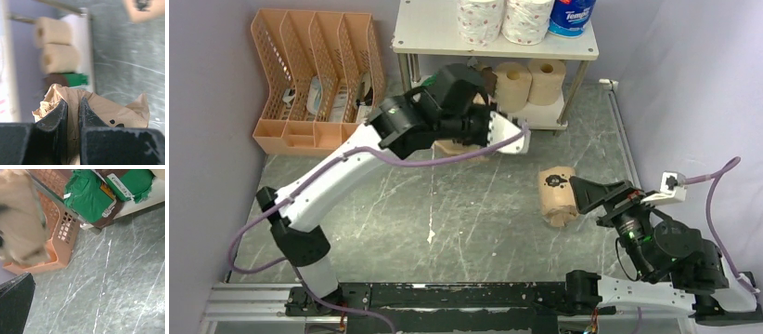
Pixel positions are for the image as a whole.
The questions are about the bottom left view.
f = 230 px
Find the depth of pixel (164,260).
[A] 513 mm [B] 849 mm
[A]
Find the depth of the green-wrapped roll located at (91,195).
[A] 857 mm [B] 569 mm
[B]
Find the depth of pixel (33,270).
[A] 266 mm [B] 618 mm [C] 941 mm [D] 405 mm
[C]
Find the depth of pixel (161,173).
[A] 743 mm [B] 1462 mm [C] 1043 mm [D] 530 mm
[D]
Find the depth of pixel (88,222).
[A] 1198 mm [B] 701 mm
[B]
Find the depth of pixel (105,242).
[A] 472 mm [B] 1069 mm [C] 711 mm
[C]
